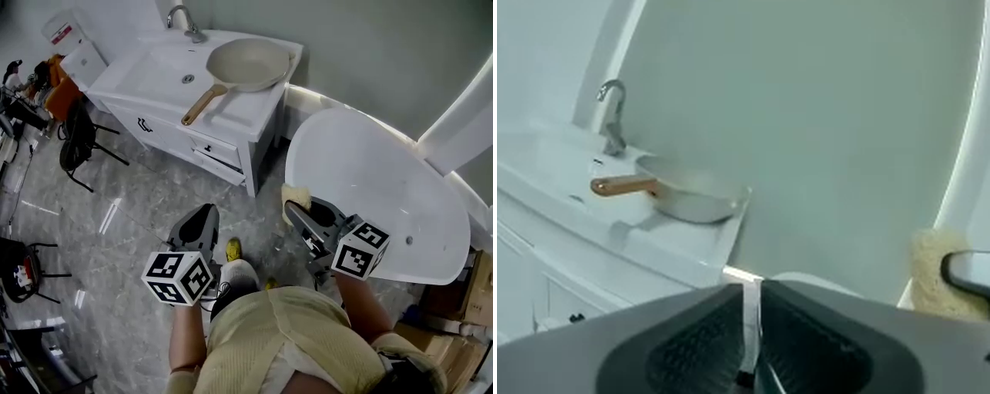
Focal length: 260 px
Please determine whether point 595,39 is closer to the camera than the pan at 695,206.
nope
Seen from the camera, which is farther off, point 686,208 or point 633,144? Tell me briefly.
Point 633,144 is the farther one.
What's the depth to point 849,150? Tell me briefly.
About 93.7 centimeters from the camera.
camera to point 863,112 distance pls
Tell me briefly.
It's roughly 90.2 centimeters from the lens.
